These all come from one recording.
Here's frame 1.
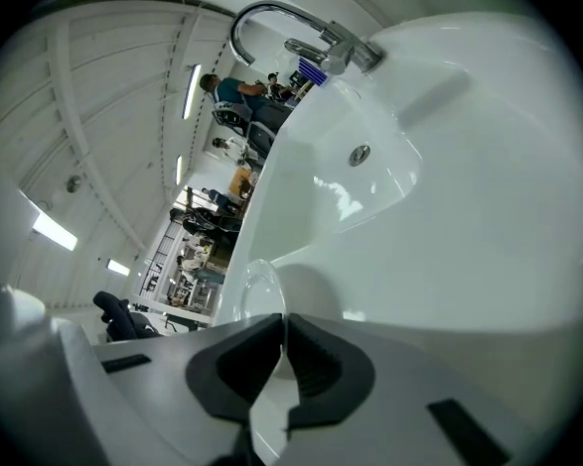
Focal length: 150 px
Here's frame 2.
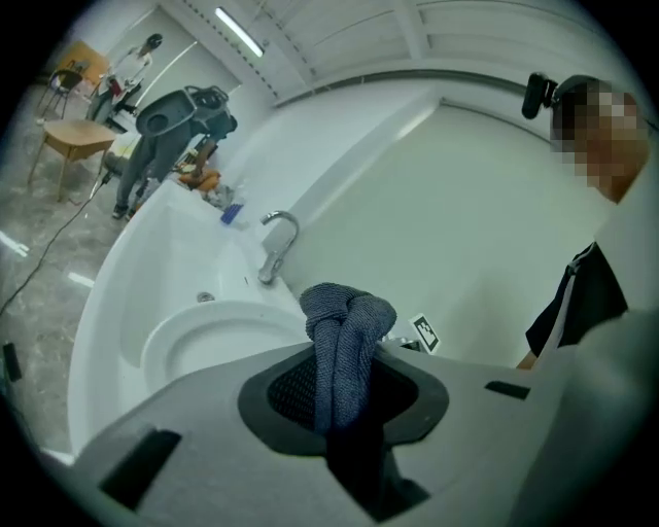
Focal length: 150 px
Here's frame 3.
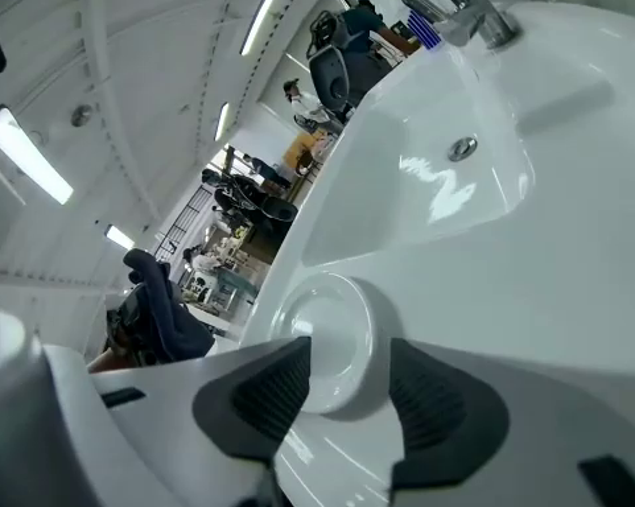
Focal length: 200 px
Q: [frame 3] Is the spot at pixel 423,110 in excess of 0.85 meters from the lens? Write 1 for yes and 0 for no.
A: 0
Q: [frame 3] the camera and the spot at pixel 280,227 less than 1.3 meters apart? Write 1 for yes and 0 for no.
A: 0
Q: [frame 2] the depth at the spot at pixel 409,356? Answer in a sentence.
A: It's about 0.08 meters away.
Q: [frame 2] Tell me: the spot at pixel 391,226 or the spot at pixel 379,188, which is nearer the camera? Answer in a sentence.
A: It looks like the spot at pixel 391,226 is nearer.
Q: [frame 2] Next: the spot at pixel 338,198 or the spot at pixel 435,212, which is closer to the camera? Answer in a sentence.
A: It looks like the spot at pixel 435,212 is nearer.
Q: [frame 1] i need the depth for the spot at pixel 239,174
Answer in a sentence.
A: It's about 5.22 meters away.
